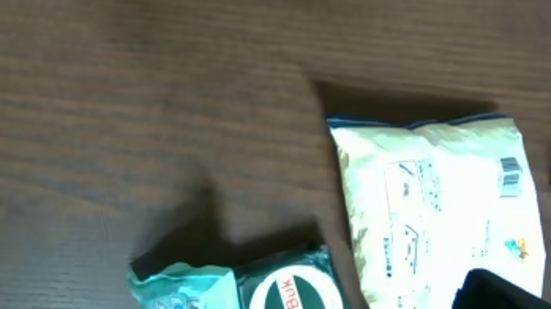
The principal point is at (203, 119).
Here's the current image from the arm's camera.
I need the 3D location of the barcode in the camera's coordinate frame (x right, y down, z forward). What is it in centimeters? (17.7, 2.7, 29.4)
